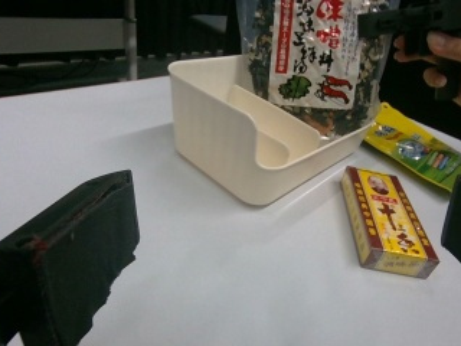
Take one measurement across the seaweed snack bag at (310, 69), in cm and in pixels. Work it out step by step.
Real size: about 15.1 cm
Edges: (248, 69), (381, 69)
Size in the image = 381 - 248 = 133 px
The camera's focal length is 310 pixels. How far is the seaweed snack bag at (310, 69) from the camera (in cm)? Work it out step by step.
Distance = focal length * real size / size in the image = 310 * 15.1 / 133 = 35.2 cm
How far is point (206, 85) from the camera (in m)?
0.335
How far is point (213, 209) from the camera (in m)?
0.279
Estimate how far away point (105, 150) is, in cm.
31.6
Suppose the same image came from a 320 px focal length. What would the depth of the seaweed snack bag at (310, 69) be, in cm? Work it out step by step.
Distance = focal length * real size / size in the image = 320 * 15.1 / 133 = 36.3 cm
